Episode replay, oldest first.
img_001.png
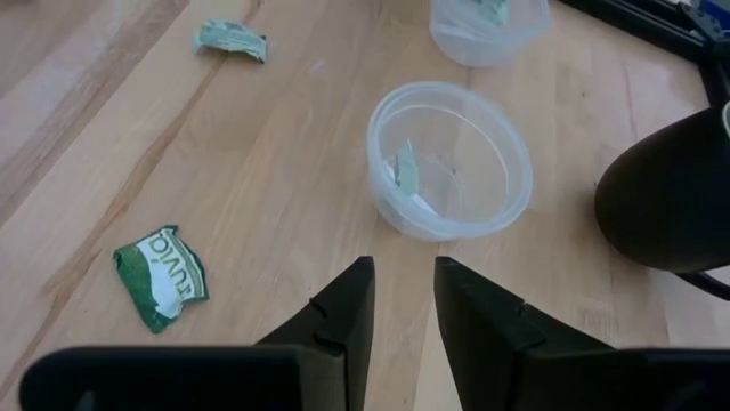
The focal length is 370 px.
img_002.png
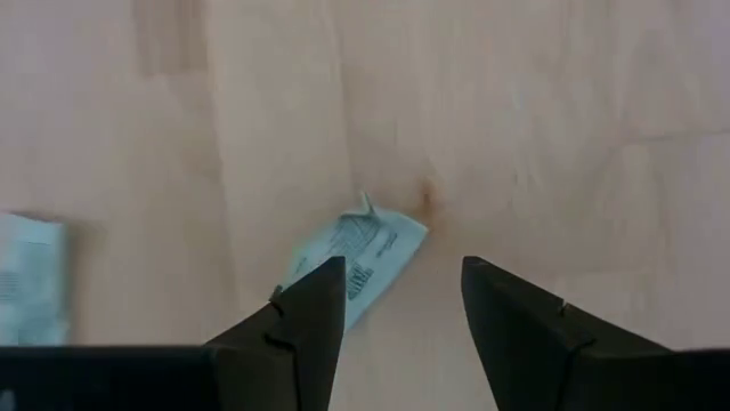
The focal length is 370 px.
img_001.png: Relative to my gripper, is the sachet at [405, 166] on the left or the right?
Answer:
right
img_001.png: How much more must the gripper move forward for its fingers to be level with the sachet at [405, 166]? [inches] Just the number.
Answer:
4.4
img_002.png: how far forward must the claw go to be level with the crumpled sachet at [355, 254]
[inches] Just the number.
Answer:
1.1
